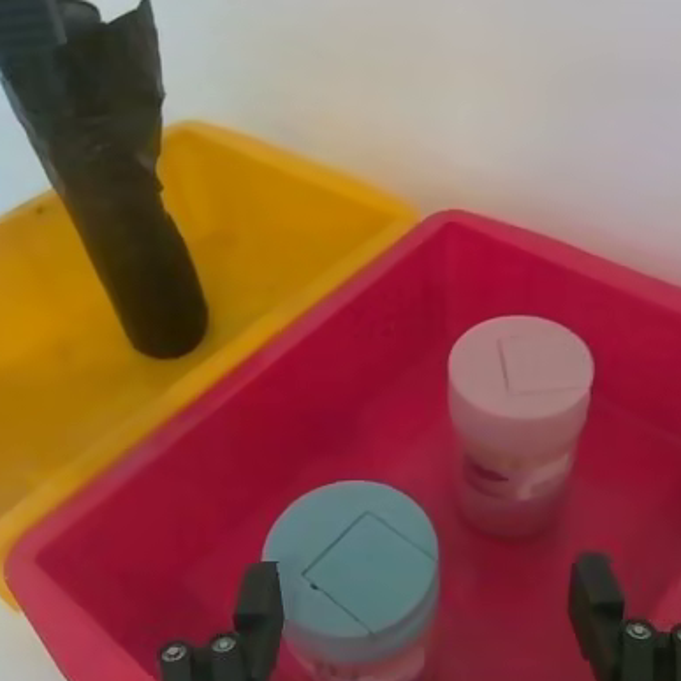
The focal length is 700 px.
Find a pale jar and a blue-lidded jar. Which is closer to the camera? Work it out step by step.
Pale jar: at (519, 424), depth ≈ 22.7 cm
Blue-lidded jar: at (352, 571), depth ≈ 19.0 cm
Depths: 19.0 < 22.7
Answer: blue-lidded jar
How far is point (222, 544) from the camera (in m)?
0.288
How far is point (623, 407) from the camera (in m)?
0.320
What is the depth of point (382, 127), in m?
0.375
